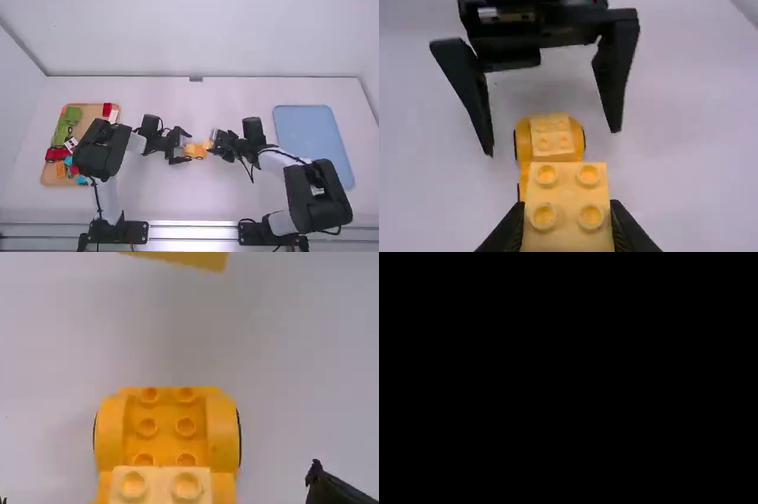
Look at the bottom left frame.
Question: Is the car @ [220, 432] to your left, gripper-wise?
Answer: No.

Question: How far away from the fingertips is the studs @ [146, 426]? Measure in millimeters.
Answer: ~41mm.

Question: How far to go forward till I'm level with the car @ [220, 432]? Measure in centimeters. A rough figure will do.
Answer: ~3cm.

